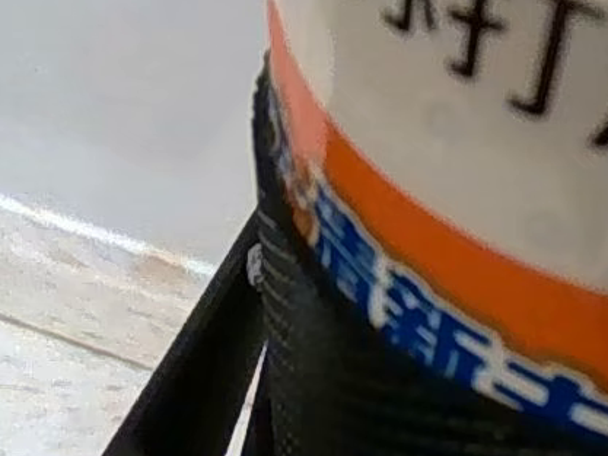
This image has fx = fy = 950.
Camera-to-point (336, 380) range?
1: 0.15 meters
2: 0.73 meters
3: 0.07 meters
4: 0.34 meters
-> 3: 0.07 meters
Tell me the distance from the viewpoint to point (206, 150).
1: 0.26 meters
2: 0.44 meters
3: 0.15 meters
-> 1: 0.26 meters
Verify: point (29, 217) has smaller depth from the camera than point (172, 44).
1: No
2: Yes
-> 1: No
